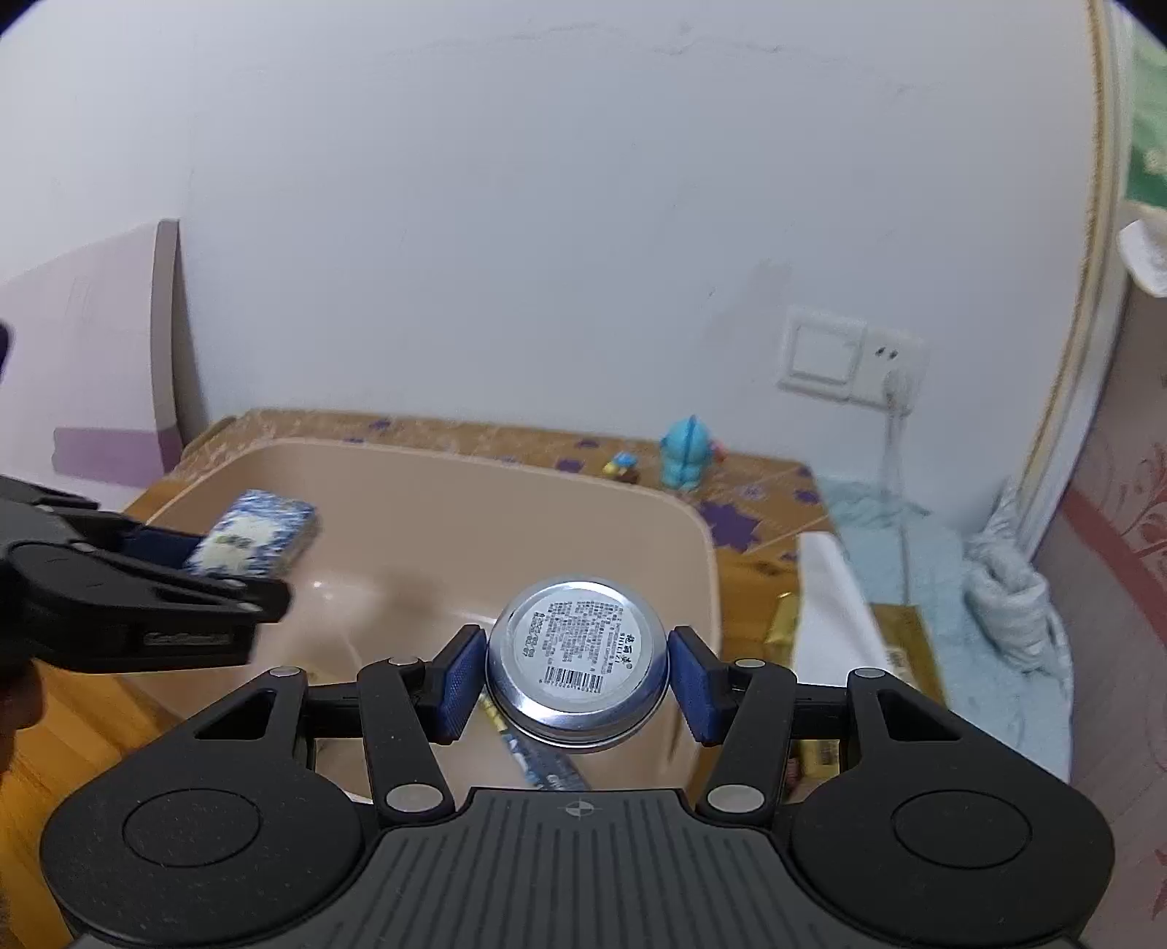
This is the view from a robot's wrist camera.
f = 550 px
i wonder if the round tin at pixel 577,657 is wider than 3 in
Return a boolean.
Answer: false
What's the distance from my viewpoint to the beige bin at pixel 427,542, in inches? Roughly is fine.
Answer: 13 in from the camera.
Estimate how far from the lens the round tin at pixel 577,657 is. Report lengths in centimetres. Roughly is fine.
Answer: Close to 13 cm.
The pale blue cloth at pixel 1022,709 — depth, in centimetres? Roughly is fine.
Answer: Somewhere near 37 cm.
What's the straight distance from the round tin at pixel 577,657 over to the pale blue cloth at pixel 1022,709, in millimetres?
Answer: They're about 511 mm apart.
